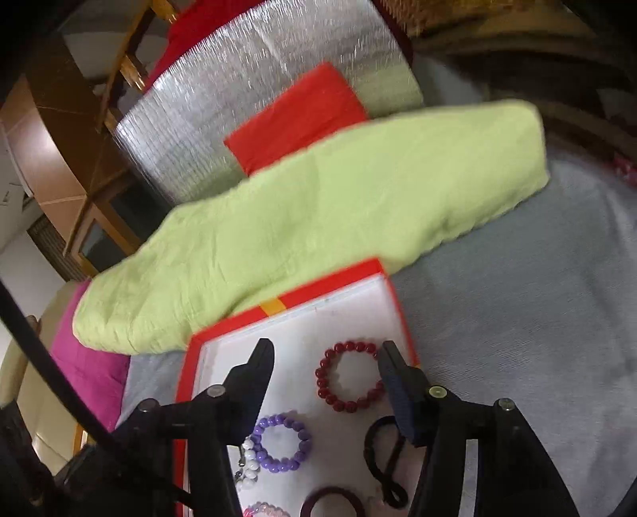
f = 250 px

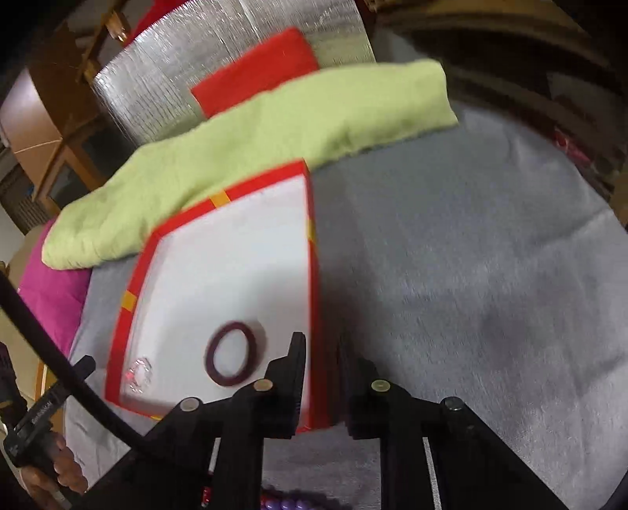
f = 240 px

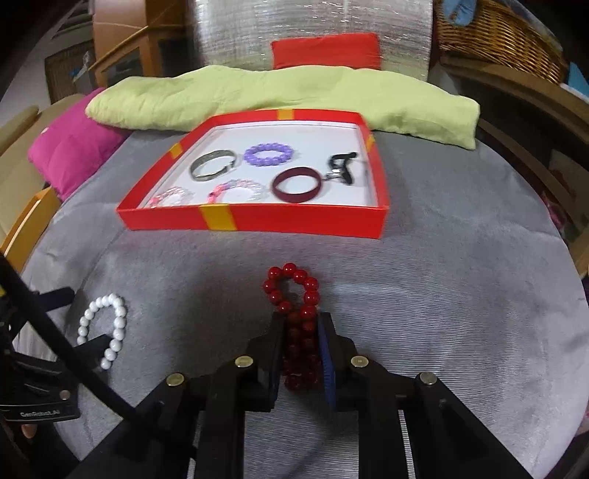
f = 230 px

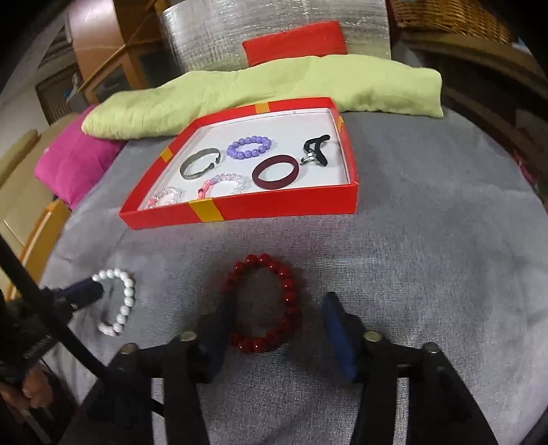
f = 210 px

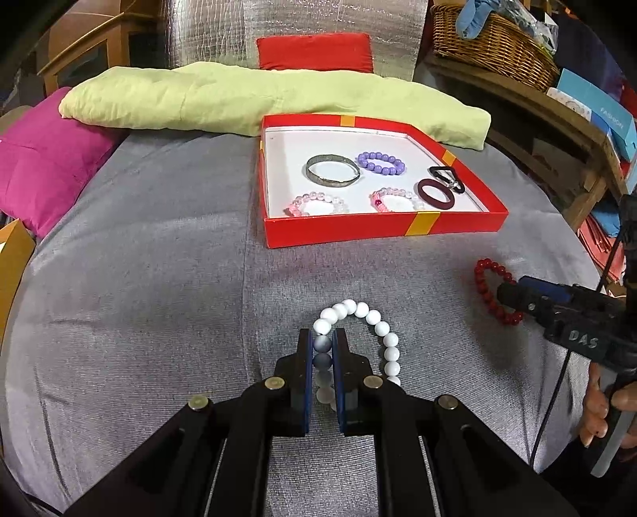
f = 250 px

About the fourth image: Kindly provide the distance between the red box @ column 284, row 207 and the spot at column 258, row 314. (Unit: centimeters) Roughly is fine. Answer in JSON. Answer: {"value_cm": 8}
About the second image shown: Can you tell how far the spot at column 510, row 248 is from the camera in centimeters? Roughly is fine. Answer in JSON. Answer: {"value_cm": 15}
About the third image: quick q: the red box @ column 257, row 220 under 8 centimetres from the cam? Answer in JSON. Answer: {"value": false}
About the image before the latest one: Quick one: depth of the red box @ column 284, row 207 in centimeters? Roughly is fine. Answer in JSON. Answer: {"value_cm": 17}
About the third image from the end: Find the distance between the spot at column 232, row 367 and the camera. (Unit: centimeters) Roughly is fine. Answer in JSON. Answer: {"value_cm": 7}
